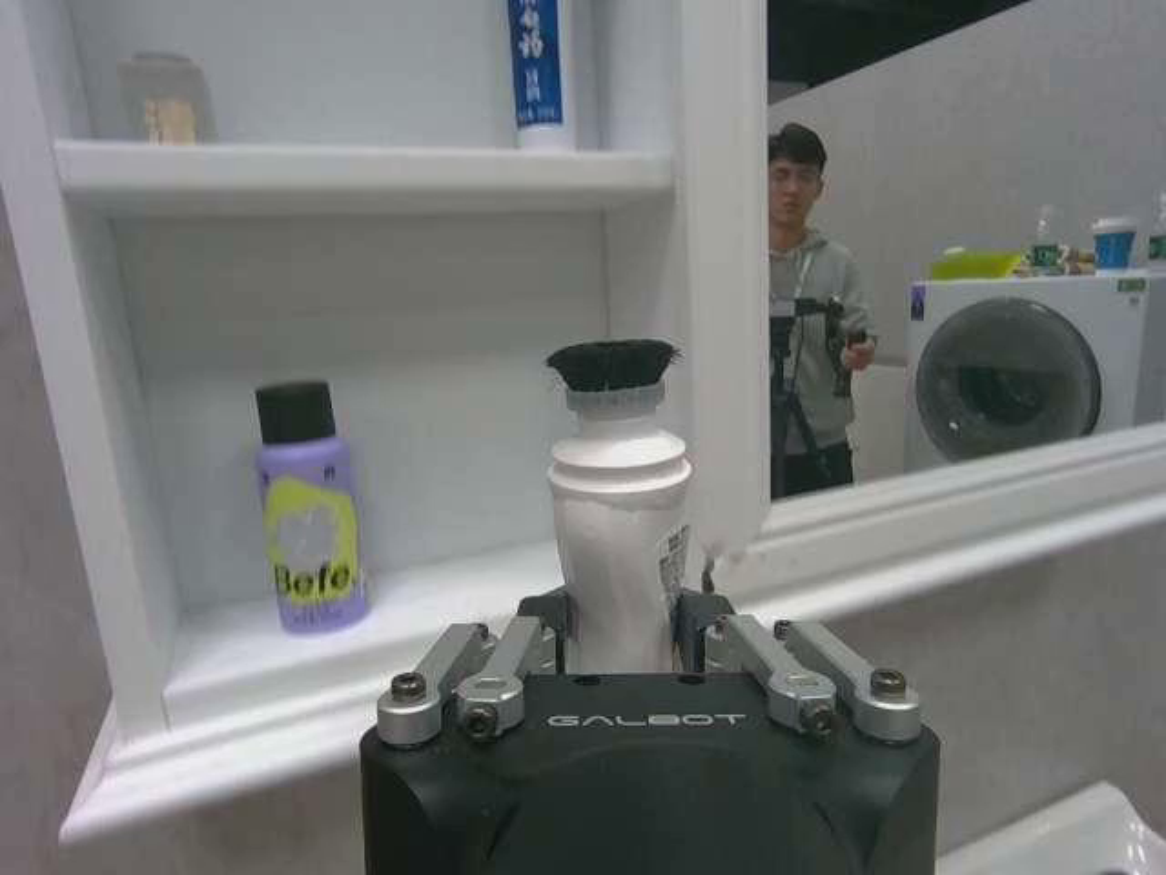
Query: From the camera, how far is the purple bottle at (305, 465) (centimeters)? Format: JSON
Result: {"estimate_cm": 32}
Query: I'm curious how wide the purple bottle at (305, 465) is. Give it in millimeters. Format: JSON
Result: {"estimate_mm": 39}
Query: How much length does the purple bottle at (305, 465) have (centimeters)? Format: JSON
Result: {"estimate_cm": 12}
